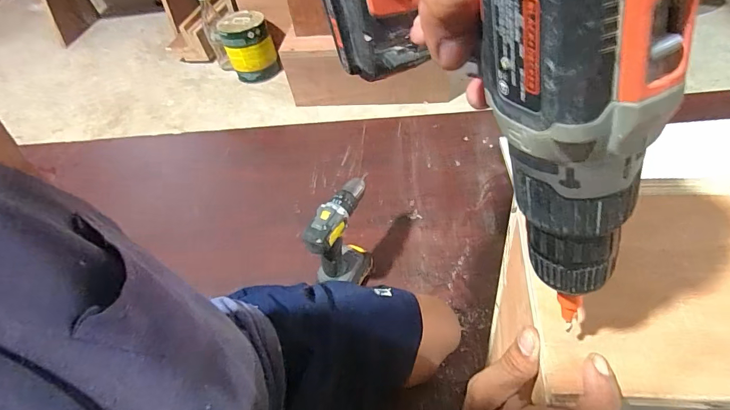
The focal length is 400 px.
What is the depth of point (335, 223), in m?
0.761
